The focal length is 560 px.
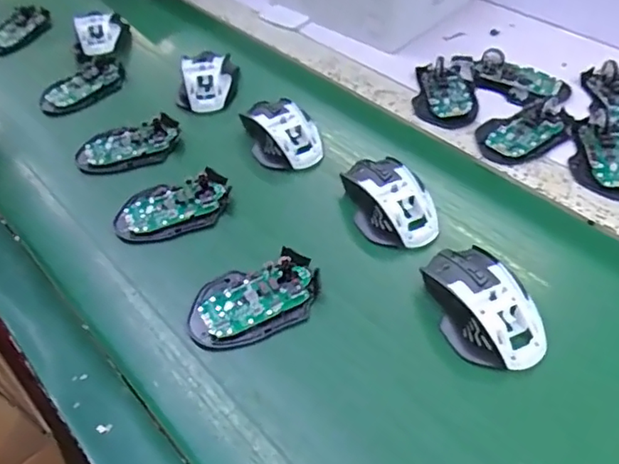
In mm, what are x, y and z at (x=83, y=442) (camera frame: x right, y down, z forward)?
(-166, 155, 414)

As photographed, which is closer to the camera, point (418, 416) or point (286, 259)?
point (418, 416)

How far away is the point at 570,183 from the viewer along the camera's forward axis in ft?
1.85

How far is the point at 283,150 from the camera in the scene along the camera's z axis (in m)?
0.59

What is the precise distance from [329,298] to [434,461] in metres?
0.15

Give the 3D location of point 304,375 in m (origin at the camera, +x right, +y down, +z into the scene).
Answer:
(-0.004, 0.113, 0.442)

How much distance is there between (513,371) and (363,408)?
11.8cm

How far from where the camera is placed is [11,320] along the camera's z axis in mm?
491

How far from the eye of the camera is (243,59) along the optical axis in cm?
73.9

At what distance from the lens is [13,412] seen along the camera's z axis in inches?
17.57

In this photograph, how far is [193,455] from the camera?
405 millimetres

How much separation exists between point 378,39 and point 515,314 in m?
0.43

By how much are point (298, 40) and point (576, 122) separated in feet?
1.24

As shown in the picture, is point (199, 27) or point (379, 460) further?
point (199, 27)

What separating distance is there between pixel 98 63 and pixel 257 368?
53.6 cm

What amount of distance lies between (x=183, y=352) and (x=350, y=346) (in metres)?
0.14

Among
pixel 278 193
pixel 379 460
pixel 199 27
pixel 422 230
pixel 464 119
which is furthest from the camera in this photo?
pixel 199 27

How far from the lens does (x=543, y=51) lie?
733mm

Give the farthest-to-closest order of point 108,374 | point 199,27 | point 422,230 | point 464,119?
point 199,27, point 464,119, point 422,230, point 108,374

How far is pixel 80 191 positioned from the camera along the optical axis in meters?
0.59

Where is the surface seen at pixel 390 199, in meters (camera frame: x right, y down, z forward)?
(0.076, -0.030, 0.521)

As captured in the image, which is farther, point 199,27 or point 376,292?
point 199,27

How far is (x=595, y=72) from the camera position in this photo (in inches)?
26.29
